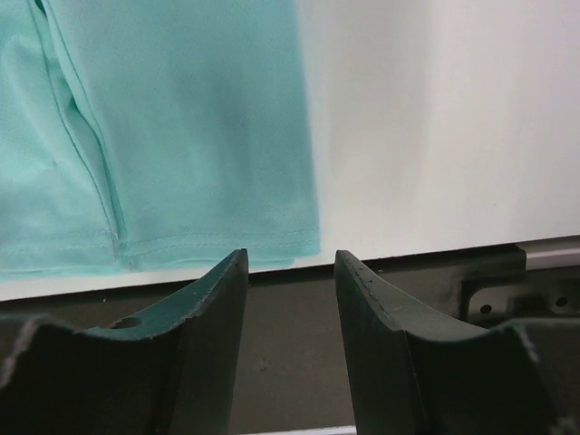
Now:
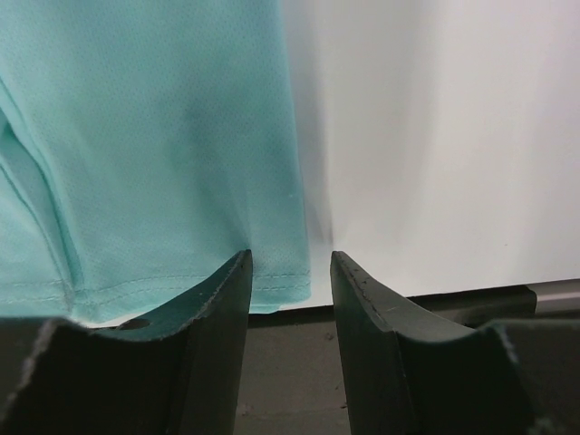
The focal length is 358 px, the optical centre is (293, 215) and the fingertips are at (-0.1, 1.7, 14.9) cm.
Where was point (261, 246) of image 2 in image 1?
[276, 205]
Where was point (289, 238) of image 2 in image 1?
[301, 197]
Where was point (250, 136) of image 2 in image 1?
[268, 105]
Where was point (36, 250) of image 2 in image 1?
[90, 205]
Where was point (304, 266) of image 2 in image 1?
[313, 223]
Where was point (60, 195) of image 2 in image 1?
[110, 158]
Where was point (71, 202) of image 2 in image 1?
[119, 164]
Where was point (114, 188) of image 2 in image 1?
[154, 154]
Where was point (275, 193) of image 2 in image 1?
[289, 156]
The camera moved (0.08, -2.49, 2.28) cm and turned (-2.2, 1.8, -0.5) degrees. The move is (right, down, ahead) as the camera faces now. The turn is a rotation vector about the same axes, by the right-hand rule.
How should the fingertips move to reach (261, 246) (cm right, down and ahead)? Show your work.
In image 1: (276, 205)
Lens distortion: small
With the camera's turn undone = (276, 205) rotated by (2.2, -1.8, 0.5) degrees = (265, 191)
Disparity in y = 191 − 246 = -55 px
Pixels from centre = 191 − 215 = -24 px
Depth = (focal length × move down − pixels from centre × move ahead) / disparity = (358 × (-2.49) − (-24) × 2.28) / (-55) = (-891.42 − (-54.72)) / (-55) = -836.7 / (-55) = 15.2 cm
Right of the camera = (x − centre x) × depth / focal length = (261 − 293) × 15.2 / 358 = -1.4 cm
Down from the camera = (y − centre y) × depth / focal length = (246 − 215) × 15.2 / 358 = 1.3 cm
From the fingertips = (right, down, depth) − fingertips = (-1.4, 1.3, 15.2) − (-0.1, 1.7, 14.9) = (-1.3, -0.4, 0.3) cm
If I closed now, would that point be between the fingertips? yes
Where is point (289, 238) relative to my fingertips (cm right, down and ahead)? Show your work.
In image 1: (301, 197)
Lens distortion: small
With the camera's turn undone = (301, 197) rotated by (2.2, -1.8, 0.5) degrees = (290, 183)
Disparity in y = 183 − 238 = -55 px
Pixels from centre = 183 − 215 = -32 px
Depth = (focal length × move down − pixels from centre × move ahead) / disparity = (358 × (-2.49) − (-32) × 2.28) / (-55) = (-891.42 − (-72.96)) / (-55) = -818.46 / (-55) = 14.9 cm
Right of the camera = (x − centre x) × depth / focal length = (289 − 293) × 14.9 / 358 = -0.2 cm
Down from the camera = (y − centre y) × depth / focal length = (238 − 215) × 14.9 / 358 = 1.0 cm
From the fingertips = (right, down, depth) − fingertips = (-0.2, 1.0, 14.9) − (-0.1, 1.7, 14.9) = (-0.1, -0.7, 0.0) cm
If I closed now, would that point be between the fingertips? maybe
